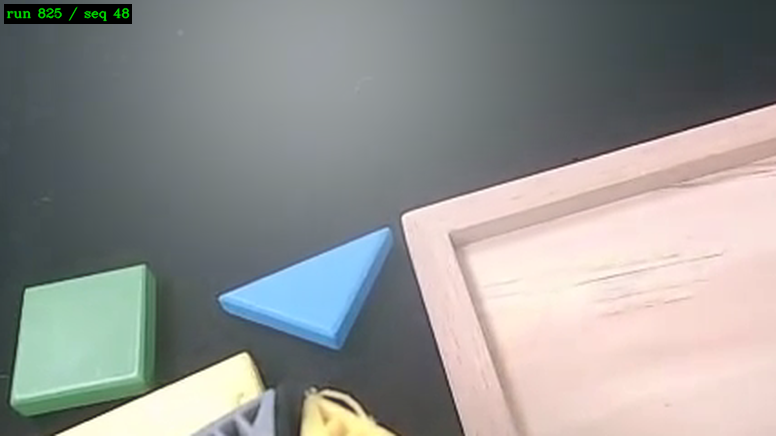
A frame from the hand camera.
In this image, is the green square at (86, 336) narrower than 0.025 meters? Nope
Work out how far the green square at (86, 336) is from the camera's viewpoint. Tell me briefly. Close to 0.204 meters.
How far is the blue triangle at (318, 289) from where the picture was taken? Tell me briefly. Approximately 0.201 meters.
